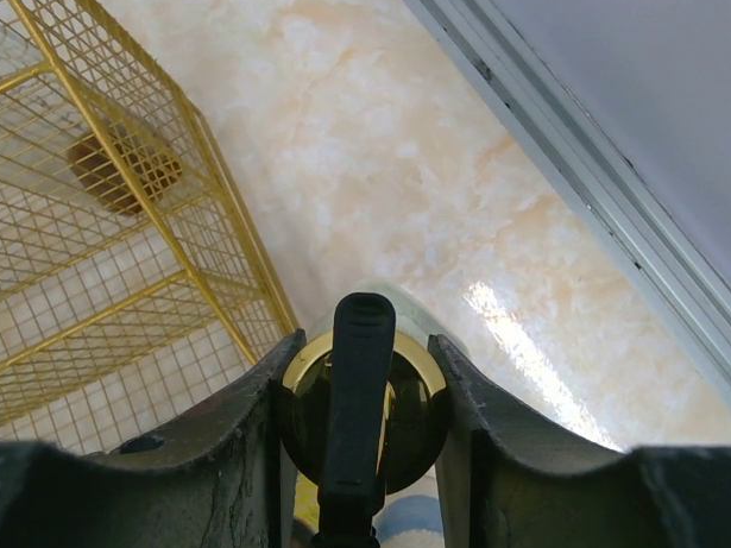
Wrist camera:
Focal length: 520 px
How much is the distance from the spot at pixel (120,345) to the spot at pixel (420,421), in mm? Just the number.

332

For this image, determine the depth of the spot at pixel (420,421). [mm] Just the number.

106

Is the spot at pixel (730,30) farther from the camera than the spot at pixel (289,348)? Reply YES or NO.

YES

